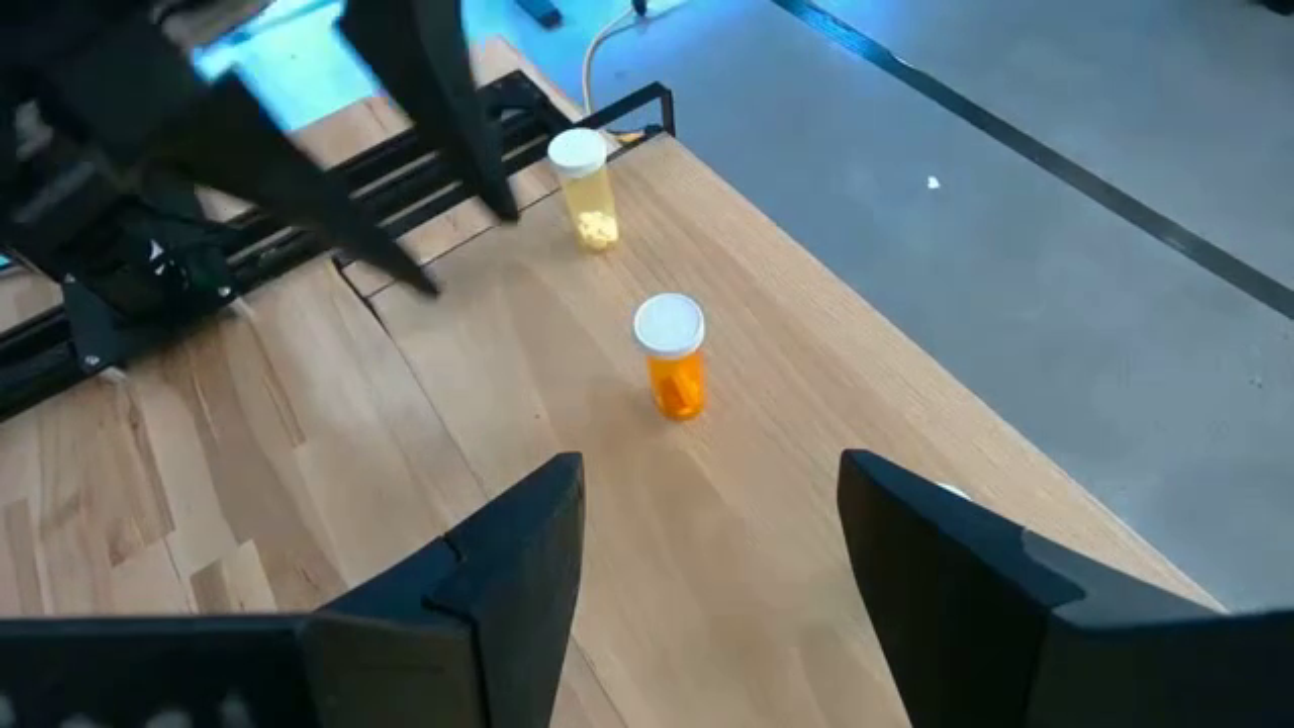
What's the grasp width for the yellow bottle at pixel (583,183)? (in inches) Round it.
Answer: ~1 in
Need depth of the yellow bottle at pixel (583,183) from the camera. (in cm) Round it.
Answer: ~31 cm
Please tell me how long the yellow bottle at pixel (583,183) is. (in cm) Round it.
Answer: ~6 cm
